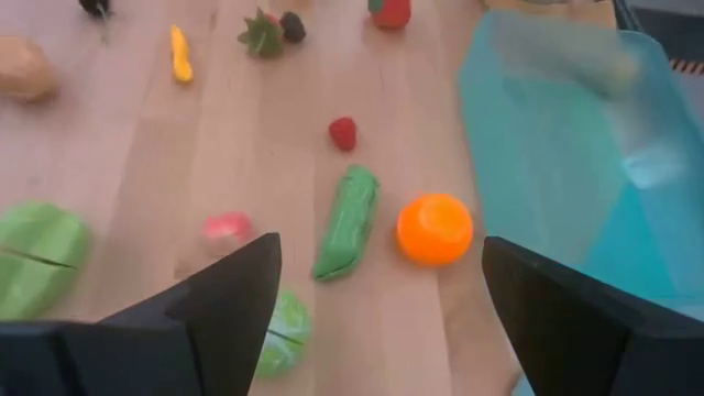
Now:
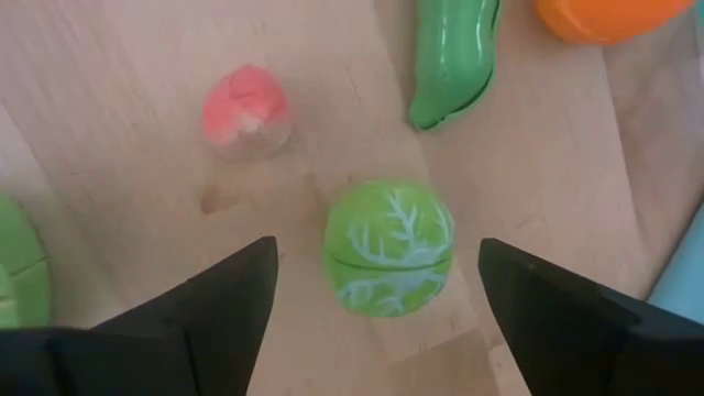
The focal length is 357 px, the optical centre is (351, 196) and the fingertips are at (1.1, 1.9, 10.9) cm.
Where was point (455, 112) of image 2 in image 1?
[333, 272]
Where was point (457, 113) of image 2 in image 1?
[334, 273]
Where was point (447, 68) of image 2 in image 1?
[334, 245]
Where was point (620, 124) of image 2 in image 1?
[446, 323]
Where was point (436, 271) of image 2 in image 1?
[287, 344]
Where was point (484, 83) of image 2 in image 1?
[350, 260]
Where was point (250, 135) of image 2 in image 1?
[224, 237]
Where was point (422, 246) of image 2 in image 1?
[282, 322]
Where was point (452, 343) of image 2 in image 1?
out of view
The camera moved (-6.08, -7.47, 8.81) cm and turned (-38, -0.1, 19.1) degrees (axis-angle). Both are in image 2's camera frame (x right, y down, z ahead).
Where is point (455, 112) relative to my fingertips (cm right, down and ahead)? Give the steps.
Match in image 1: (333, 272)
Lens distortion: small
With the camera's turn undone = (333, 272) rotated by (38, 0.1, -19.1) degrees = (317, 29)
Parallax in x = 317 − 455 = -138 px
Pixels from centre = 317 − 351 = -34 px
Depth = (focal length × move right − pixels from centre × move ahead) ÷ parallax = (357 × (-6.08) − (-34) × 8.81) ÷ (-138) = (-2170.56 − (-299.54)) ÷ (-138) = -1871.02 ÷ (-138) = 13.6 cm
Right of the camera = (x − centre x) × depth ÷ focal length = (455 − 351) × 13.6 ÷ 357 = 4.0 cm
Down from the camera = (y − centre y) × depth ÷ focal length = (112 − 196) × 13.6 ÷ 357 = -3.2 cm
Offset = (right, down, depth) − fingertips = (4.0, -3.2, 13.6) − (1.1, 1.9, 10.9) = (2.9, -5.1, 2.7) cm
Between the fingers? no
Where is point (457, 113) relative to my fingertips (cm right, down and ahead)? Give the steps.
Match in image 1: (334, 273)
Lens distortion: small
With the camera's turn undone = (334, 273) rotated by (38, 0.1, -19.1) degrees = (319, 30)
Parallax in x = 319 − 457 = -138 px
Pixels from centre = 319 − 351 = -32 px
Depth = (focal length × move right − pixels from centre × move ahead) ÷ parallax = (357 × (-6.08) − (-32) × 8.81) ÷ (-138) = (-2170.56 − (-281.92)) ÷ (-138) = -1888.64 ÷ (-138) = 13.7 cm
Right of the camera = (x − centre x) × depth ÷ focal length = (457 − 351) × 13.7 ÷ 357 = 4.1 cm
Down from the camera = (y − centre y) × depth ÷ focal length = (113 − 196) × 13.7 ÷ 357 = -3.2 cm
Offset = (right, down, depth) − fingertips = (4.1, -3.2, 13.7) − (1.1, 1.9, 10.9) = (3.0, -5.1, 2.8) cm
Between the fingers? no
